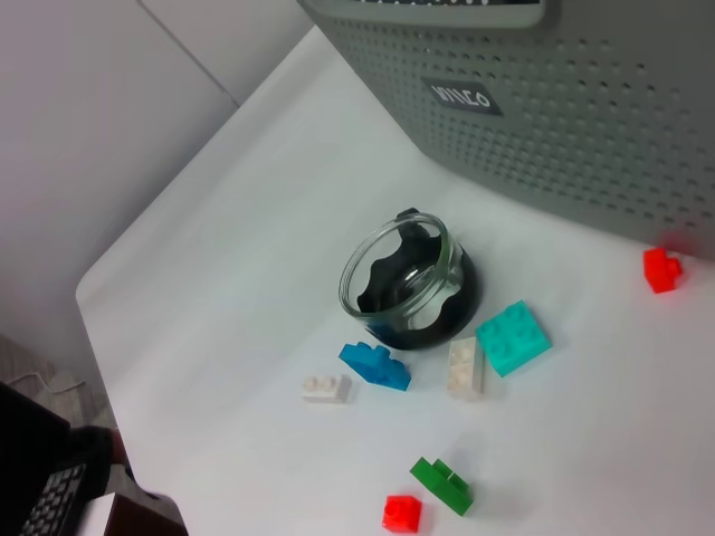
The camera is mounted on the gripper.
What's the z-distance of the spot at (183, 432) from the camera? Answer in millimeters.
Maybe 505 millimeters.

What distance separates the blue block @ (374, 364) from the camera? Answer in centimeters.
It's 38.3 centimeters away.

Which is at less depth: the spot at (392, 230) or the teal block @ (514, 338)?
That's the teal block @ (514, 338).

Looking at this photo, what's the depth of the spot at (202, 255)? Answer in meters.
0.651 meters from the camera.

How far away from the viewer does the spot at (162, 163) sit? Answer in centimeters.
The camera is 84.3 centimeters from the spot at (162, 163).

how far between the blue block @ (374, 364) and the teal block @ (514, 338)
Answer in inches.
Close to 3.1 inches.

